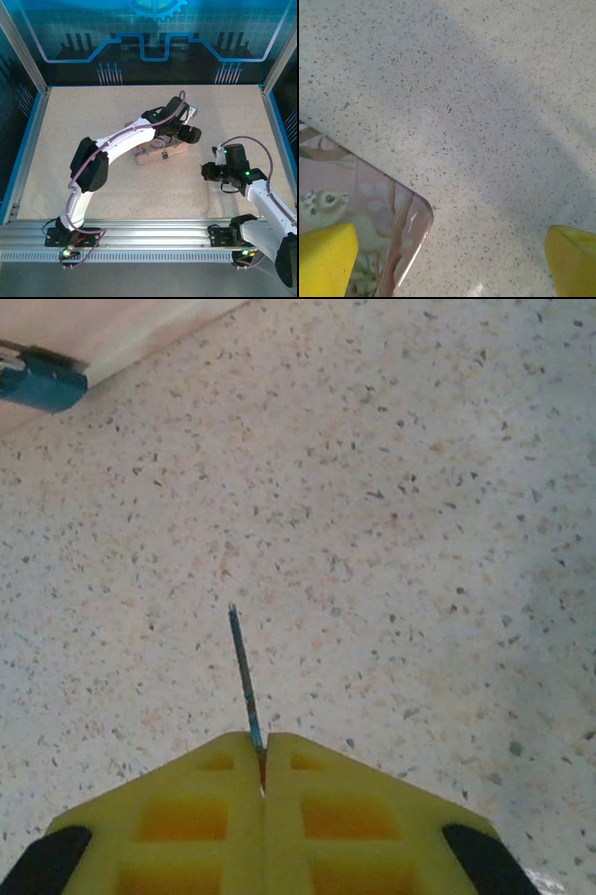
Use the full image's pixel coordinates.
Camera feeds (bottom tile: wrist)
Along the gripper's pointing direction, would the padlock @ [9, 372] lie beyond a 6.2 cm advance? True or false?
True
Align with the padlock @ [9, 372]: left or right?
left
